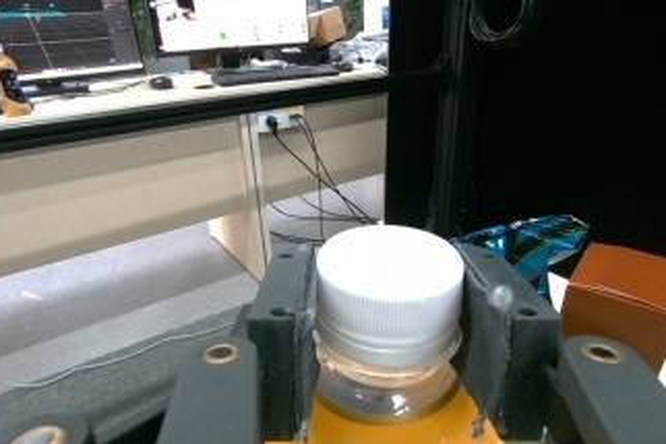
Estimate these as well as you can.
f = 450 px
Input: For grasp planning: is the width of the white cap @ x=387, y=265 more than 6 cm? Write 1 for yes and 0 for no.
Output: 0
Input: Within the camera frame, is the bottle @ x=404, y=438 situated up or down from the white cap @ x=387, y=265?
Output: down
